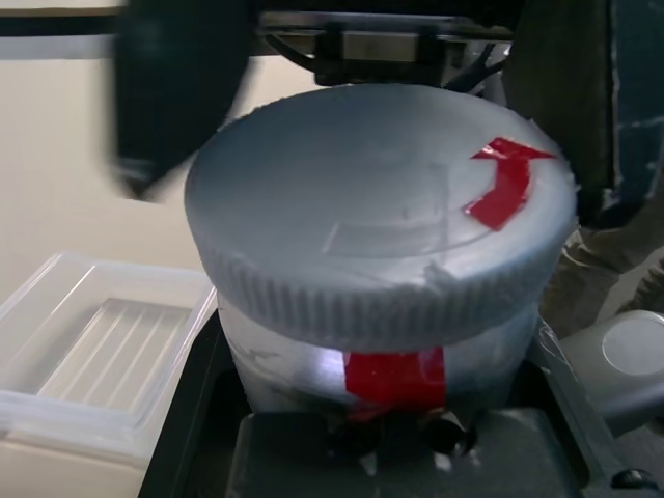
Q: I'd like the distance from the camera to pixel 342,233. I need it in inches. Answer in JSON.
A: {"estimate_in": 2.2}
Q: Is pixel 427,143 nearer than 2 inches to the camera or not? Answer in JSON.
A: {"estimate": false}
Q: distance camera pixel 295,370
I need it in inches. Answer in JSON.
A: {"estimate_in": 2.6}
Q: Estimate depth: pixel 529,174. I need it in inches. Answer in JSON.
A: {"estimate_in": 2.4}
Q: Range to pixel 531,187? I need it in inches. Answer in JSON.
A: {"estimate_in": 2.4}
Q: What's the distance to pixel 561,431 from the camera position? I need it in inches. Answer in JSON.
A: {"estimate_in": 2.7}
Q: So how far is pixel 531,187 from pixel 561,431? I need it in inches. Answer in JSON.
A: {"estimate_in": 1.7}
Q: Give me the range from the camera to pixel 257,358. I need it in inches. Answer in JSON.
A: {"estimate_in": 2.7}
